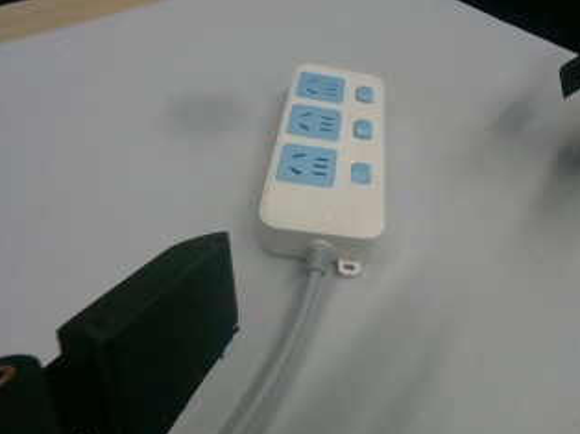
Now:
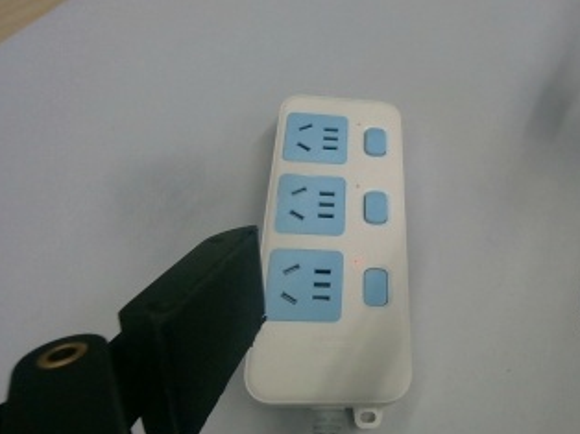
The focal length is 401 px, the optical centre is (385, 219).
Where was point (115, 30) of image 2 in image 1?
[194, 18]
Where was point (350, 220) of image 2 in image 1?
[343, 134]
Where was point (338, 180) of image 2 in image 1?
[336, 111]
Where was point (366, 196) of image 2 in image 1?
[356, 122]
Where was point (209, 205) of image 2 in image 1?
[235, 125]
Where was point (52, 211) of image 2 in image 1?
[120, 107]
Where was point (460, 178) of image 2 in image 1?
[431, 145]
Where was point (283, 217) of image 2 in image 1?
[293, 126]
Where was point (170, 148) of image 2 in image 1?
[215, 88]
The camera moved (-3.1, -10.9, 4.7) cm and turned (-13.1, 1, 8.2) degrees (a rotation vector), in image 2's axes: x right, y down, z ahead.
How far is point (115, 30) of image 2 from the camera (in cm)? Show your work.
In image 1: (194, 18)
Lens distortion: small
Corrected for the turn = (194, 18) rotated by (13.1, -1, -8.2) degrees = (117, -79)
Parallax in y = -79 − 30 = -109 px
Pixels from centre = -79 − 219 = -298 px
Depth = (focal length × move down − pixels from centre × move ahead) / parallax = (401 × (-10.9) − (-298) × 4.7) / (-109) = (-4370.9 − (-1400.6)) / (-109) = -2970.3 / (-109) = 27.3 cm
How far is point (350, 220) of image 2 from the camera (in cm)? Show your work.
In image 1: (343, 134)
Lens distortion: small
Corrected for the turn = (343, 134) rotated by (13.1, -1, -8.2) degrees = (313, 40)
Parallax in y = 40 − 220 = -180 px
Pixels from centre = 40 − 219 = -179 px
Depth = (focal length × move down − pixels from centre × move ahead) / parallax = (401 × (-10.9) − (-179) × 4.7) / (-180) = (-4370.9 − (-841.3)) / (-180) = -3529.6 / (-180) = 19.6 cm
